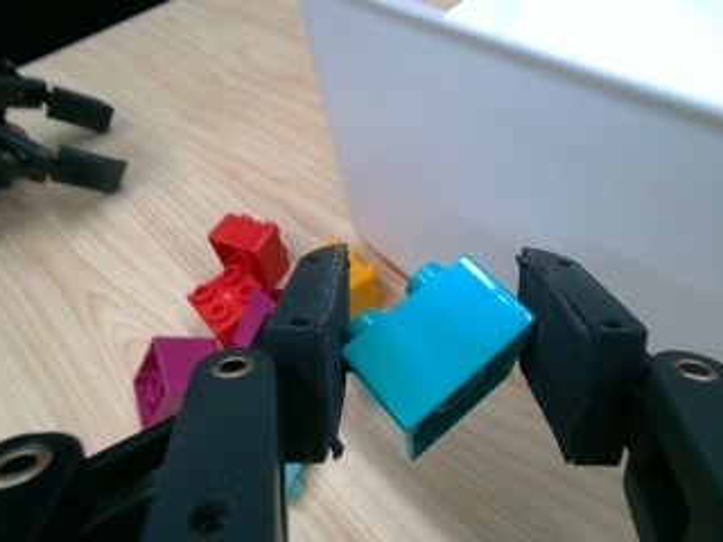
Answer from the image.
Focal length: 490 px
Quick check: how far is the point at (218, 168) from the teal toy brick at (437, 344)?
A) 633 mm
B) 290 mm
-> B
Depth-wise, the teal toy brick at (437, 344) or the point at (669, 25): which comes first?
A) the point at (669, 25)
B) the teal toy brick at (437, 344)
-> B
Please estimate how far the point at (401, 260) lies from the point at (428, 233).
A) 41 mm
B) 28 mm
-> A
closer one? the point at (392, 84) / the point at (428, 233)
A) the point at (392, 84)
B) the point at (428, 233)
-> A
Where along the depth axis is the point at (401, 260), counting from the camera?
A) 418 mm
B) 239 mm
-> B
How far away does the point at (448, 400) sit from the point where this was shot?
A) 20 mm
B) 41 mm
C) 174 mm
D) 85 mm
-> D
